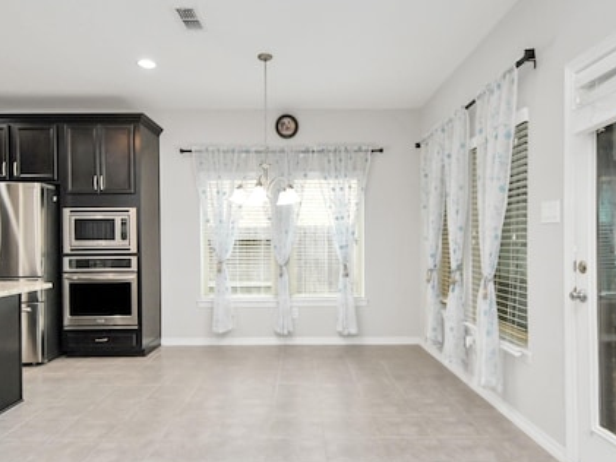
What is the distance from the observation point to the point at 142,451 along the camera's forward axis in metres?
2.69

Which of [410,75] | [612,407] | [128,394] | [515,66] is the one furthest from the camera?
[410,75]

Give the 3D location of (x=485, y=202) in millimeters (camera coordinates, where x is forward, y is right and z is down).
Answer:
(3375, 1254, -204)

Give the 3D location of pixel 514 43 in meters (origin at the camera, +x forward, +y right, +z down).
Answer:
(3.18, 1.37, -1.26)

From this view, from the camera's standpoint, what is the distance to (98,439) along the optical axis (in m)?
2.84

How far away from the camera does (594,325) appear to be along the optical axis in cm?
242

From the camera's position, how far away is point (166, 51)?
3.71 metres

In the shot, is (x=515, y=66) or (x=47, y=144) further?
(x=47, y=144)

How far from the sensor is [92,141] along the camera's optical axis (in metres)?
4.76

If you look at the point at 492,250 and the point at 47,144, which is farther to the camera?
the point at 47,144

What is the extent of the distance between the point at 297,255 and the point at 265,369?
4.91 ft

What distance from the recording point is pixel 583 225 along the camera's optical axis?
98.2 inches

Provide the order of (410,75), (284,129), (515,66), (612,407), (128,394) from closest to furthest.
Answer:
1. (612,407)
2. (515,66)
3. (128,394)
4. (410,75)
5. (284,129)

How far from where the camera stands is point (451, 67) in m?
4.28

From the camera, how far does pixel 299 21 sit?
3.25 metres

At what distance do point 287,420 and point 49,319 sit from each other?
296 centimetres

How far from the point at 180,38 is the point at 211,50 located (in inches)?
11.6

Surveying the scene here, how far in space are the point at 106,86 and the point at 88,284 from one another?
6.76 ft

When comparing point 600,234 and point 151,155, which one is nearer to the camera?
point 600,234

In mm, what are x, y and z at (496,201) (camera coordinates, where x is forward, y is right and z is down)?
(3184, 1260, -202)

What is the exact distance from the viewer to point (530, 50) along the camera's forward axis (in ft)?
9.45

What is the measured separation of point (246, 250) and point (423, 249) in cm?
205

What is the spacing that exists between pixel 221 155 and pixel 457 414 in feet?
11.7
